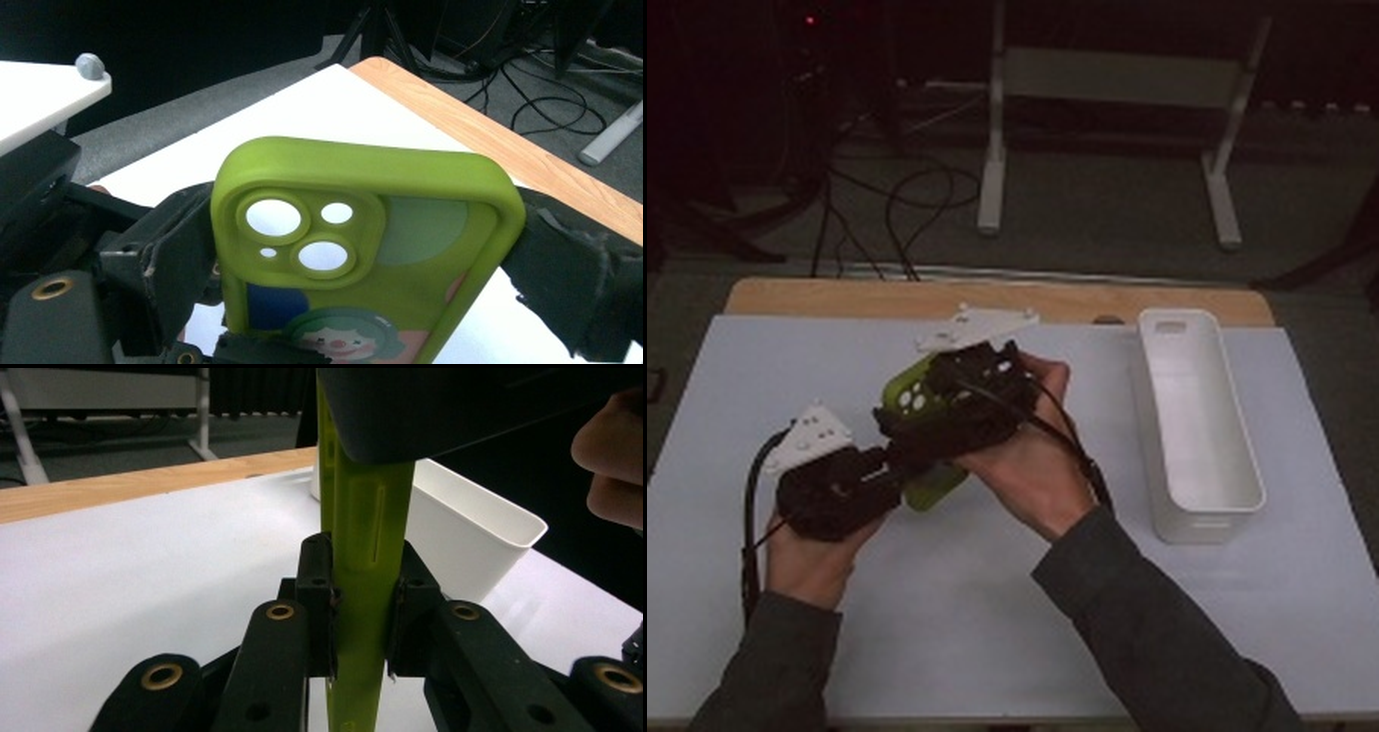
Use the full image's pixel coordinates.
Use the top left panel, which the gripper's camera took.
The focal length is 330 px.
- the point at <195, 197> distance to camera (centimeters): 7.5
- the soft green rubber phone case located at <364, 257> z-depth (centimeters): 8.8
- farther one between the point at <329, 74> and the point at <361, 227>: point at <329, 74>
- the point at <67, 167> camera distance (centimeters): 9.6
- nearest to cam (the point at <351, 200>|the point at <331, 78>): point at <351, 200>
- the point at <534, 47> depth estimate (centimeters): 166.9
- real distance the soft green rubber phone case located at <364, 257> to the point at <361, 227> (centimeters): 1.1
